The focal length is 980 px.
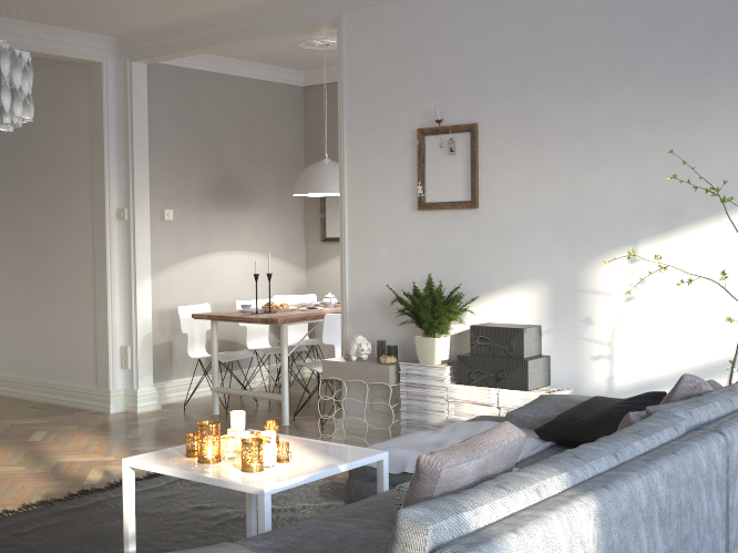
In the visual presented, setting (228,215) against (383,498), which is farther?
(228,215)

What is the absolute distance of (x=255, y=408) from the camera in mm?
7434

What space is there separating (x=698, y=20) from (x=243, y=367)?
4954 mm

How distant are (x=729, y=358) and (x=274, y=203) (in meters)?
4.84

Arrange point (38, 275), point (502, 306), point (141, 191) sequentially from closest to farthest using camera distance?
point (502, 306), point (141, 191), point (38, 275)

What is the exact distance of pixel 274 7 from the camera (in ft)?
20.3

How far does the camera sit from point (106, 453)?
5.90 metres

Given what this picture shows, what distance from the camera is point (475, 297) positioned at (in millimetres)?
5494

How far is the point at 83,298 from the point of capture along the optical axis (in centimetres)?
743

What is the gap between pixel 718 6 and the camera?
4.65m

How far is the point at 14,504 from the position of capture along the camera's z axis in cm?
477

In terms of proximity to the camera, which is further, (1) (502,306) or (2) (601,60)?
(1) (502,306)

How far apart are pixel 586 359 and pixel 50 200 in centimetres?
454

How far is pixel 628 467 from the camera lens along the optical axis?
263 centimetres

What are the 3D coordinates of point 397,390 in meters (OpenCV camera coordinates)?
(0.17, 0.68, 5.85)

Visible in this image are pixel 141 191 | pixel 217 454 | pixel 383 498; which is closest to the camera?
pixel 383 498

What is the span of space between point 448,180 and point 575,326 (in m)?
1.10

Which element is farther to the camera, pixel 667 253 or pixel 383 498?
pixel 667 253

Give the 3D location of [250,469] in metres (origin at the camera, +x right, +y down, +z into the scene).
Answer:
(-0.40, 0.66, 3.35)

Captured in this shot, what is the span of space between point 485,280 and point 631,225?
87 centimetres

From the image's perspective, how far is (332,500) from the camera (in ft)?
15.9

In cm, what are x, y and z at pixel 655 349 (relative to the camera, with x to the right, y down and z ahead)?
(140, 36, 490)

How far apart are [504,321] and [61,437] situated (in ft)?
10.0
